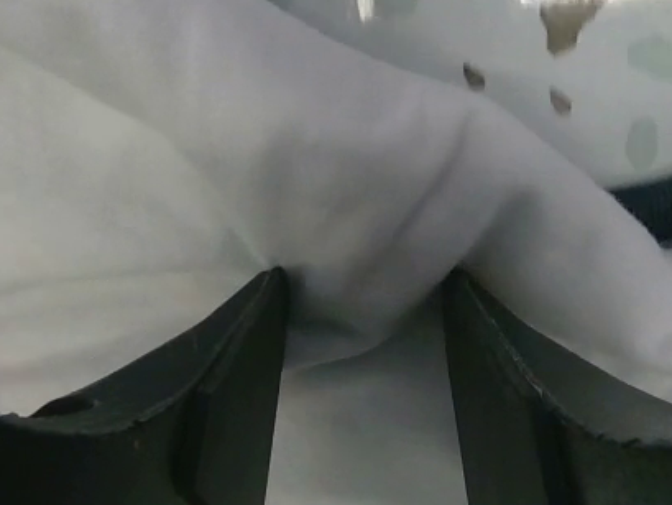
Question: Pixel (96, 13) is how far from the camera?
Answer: 12 centimetres

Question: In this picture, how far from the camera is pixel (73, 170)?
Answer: 15 centimetres

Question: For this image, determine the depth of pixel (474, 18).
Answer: 13 centimetres

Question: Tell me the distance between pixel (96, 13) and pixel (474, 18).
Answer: 8 centimetres

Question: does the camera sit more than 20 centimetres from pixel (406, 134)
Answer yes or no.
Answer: No

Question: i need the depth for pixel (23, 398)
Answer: 17 centimetres

